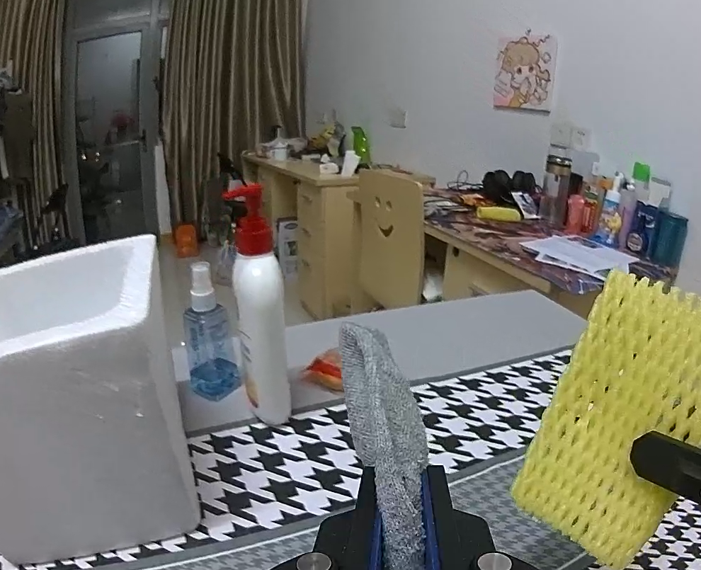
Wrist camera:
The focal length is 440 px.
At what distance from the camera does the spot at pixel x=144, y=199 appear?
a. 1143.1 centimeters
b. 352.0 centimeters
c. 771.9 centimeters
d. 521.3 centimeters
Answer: b
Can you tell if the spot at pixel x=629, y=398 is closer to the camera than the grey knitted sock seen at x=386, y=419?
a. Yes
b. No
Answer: b
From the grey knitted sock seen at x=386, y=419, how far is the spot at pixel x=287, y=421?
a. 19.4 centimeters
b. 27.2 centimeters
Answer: b
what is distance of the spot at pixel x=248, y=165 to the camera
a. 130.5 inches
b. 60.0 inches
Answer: a
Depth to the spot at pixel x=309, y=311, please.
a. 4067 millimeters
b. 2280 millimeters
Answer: b
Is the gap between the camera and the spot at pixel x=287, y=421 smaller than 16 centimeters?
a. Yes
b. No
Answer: b
